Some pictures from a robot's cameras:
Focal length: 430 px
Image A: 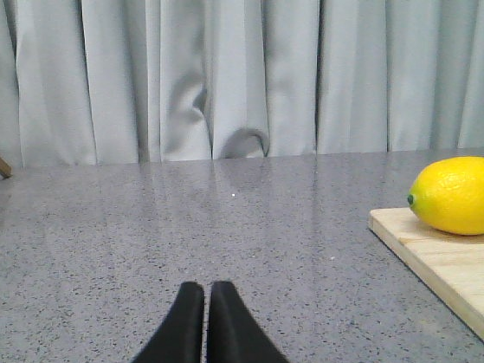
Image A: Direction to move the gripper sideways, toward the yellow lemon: right.
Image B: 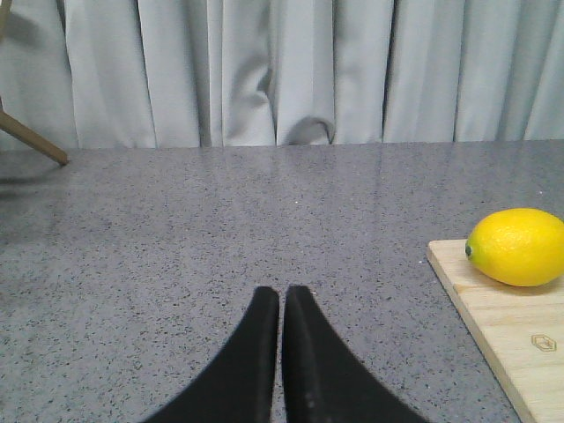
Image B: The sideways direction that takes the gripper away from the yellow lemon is left.
